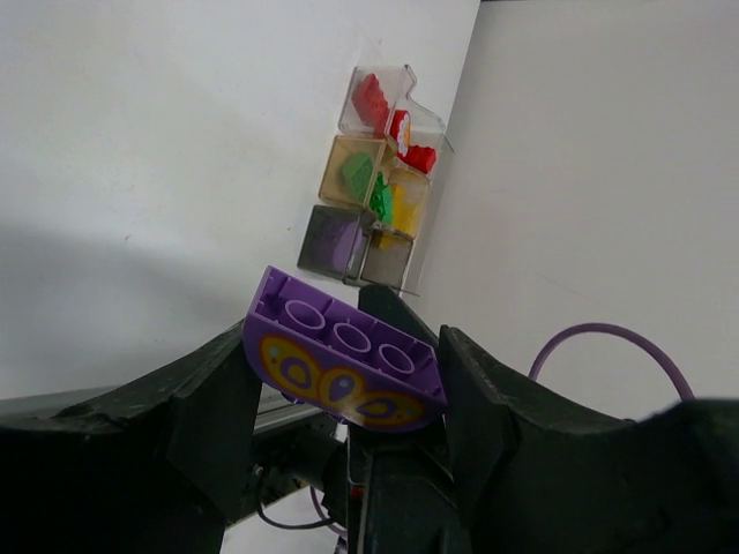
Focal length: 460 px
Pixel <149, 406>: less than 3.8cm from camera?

no

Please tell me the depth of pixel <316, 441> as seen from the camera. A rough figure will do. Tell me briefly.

Pixel <316, 441> lies at roughly 55cm from the camera.

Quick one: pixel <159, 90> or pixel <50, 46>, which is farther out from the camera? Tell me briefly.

Ranking pixel <50, 46> and pixel <159, 90> by depth, the farther comes out as pixel <159, 90>.

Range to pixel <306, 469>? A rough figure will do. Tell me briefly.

The camera is separated from pixel <306, 469> by 54cm.

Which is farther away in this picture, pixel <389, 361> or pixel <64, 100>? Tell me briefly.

Of the two, pixel <389, 361> and pixel <64, 100>, the farther is pixel <64, 100>.

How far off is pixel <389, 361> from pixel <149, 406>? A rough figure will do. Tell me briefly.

Going straight from pixel <149, 406> to pixel <389, 361> covers 8cm.

